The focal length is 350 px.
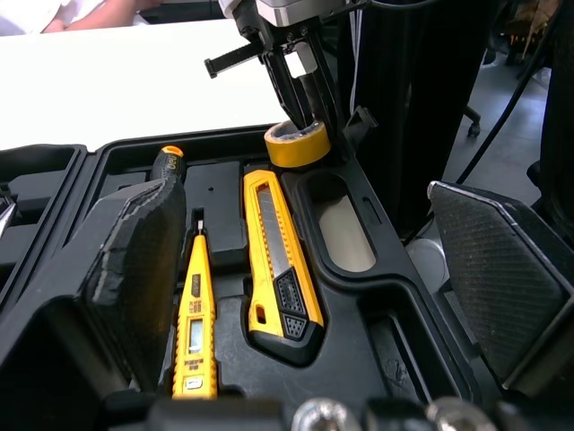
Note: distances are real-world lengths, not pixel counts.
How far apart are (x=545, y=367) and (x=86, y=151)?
0.29 meters

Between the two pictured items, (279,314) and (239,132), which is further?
(239,132)

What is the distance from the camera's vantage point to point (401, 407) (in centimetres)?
5.2

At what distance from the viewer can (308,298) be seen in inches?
6.86

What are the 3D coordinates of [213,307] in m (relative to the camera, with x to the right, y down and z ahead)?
(-0.037, 0.046, 0.178)

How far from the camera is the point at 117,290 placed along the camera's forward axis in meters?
0.06

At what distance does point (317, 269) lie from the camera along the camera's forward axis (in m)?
0.19

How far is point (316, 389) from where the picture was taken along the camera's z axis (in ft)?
0.48

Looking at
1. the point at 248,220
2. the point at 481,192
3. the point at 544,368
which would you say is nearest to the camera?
the point at 544,368

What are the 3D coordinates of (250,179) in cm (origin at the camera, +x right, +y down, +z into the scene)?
(-2.6, -2.5, 24.3)

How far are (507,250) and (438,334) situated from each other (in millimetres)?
107

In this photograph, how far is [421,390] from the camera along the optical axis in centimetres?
15.7

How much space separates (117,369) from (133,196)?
0.03 metres

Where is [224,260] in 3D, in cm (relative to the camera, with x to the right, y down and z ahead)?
(-3.6, 2.6, 20.1)

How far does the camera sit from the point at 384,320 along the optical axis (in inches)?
7.17

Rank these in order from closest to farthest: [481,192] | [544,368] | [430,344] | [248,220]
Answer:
[544,368]
[481,192]
[430,344]
[248,220]

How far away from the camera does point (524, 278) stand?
6.3cm

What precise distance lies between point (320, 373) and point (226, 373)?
41mm

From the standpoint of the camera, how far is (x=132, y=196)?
7.3 cm

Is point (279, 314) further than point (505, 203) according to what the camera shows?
Yes

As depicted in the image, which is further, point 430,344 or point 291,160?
point 291,160

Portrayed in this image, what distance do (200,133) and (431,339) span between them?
0.20 metres
